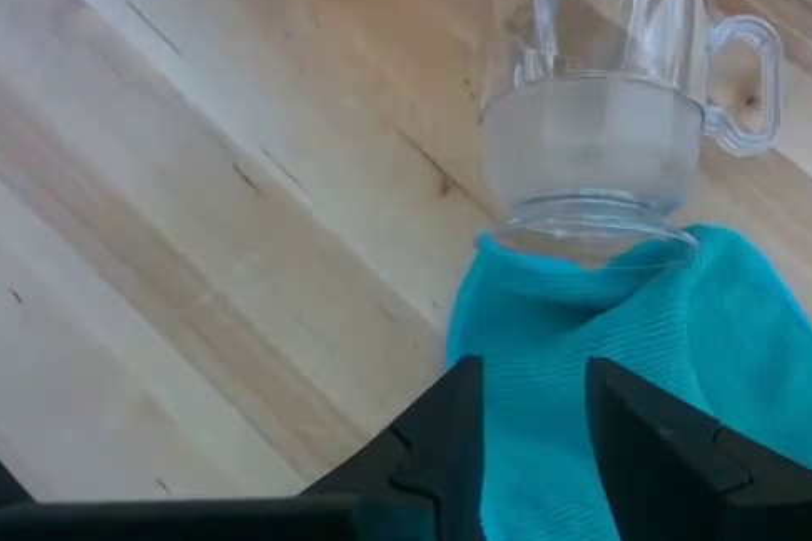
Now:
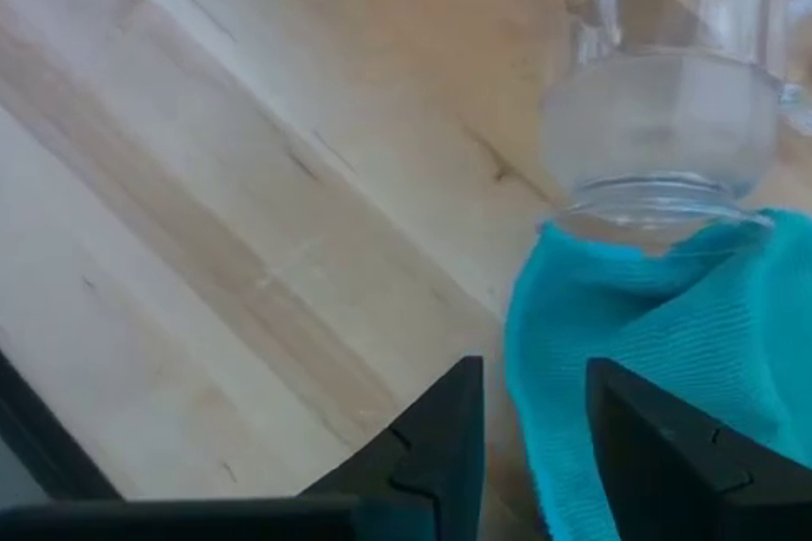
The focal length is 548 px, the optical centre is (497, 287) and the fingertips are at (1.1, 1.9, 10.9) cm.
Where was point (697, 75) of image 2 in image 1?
[623, 99]
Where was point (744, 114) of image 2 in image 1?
[668, 137]
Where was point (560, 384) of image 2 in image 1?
[499, 396]
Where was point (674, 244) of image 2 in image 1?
[611, 257]
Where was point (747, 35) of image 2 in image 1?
[671, 60]
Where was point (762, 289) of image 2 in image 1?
[691, 302]
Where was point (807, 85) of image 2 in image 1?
[735, 107]
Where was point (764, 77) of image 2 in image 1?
[686, 102]
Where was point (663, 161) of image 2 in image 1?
[594, 179]
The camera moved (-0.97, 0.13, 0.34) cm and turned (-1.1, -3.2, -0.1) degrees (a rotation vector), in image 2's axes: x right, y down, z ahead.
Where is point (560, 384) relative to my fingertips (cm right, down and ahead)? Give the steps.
Same point in image 1: (499, 396)
Lens distortion: small
Corrected for the turn = (499, 396) rotated by (1.1, 3.2, 0.1) degrees = (529, 385)
Disparity in x = 529 - 560 = -31 px
Pixels from centre = 529 - 497 = 32 px
Depth = (focal length * move right - pixels from centre * move ahead) / disparity = (548 * (-0.97) - 32 * 0.34) / (-31) = (-531.56 - 10.88) / (-31) = -542.44 / (-31) = 17.5 cm
Right of the camera = (x - centre x) * depth / focal length = (560 - 497) * 17.5 / 548 = 2.0 cm
Down from the camera = (y - centre y) * depth / focal length = (384 - 287) * 17.5 / 548 = 3.1 cm
Offset = (right, down, depth) - fingertips = (2.0, 3.1, 17.5) - (1.1, 1.9, 10.9) = (0.9, 1.2, 6.6) cm
Would the fingertips close on that exact spot? no
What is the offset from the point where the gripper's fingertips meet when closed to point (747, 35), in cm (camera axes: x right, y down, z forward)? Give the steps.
Same point in image 1: (671, 60)
Lens distortion: small, but there's too little parallax to triangulate reliably
Depth ≈ 17.5 cm
Right of the camera = (x - centre x) * depth / focal length = (747 - 497) * 17.5 / 548 = 8.0 cm
Down from the camera = (y - centre y) * depth / focal length = (35 - 287) * 17.5 / 548 = -8.0 cm
Offset = (right, down, depth) - fingertips = (8.0, -8.0, 17.5) - (1.1, 1.9, 10.9) = (6.9, -9.9, 6.6) cm
Would the fingertips close on that exact spot? no
